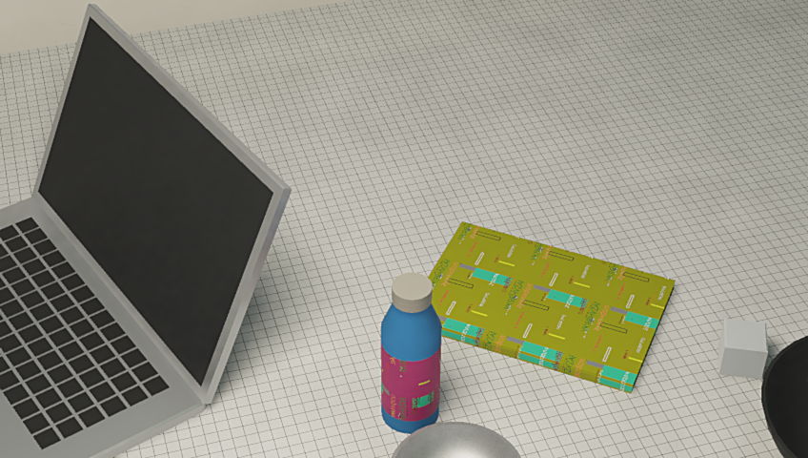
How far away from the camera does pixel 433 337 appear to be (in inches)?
40.29

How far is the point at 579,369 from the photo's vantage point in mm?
1123

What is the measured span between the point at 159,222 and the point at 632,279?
16.32 inches

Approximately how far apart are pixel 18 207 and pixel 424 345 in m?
0.47

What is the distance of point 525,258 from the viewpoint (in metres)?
1.23

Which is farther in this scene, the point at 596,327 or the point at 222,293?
the point at 596,327

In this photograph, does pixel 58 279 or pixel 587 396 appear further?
pixel 58 279

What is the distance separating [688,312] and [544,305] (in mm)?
127

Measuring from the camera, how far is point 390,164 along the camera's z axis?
1.35 meters

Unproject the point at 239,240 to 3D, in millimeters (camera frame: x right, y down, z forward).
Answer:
(-127, 9, 1052)

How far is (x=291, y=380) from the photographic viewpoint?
112.5 centimetres

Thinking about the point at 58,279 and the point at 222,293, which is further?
the point at 58,279

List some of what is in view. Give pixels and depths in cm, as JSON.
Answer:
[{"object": "bottle", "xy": [411, 356], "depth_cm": 102.4}, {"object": "laptop", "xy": [126, 258], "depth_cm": 116.8}]

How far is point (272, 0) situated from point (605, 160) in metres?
0.45

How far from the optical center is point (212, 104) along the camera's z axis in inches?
56.00

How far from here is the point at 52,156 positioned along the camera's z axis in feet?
4.12

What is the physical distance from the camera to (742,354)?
3.649 feet

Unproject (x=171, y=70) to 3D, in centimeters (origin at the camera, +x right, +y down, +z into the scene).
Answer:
(-25.0, -17.1, 147.1)
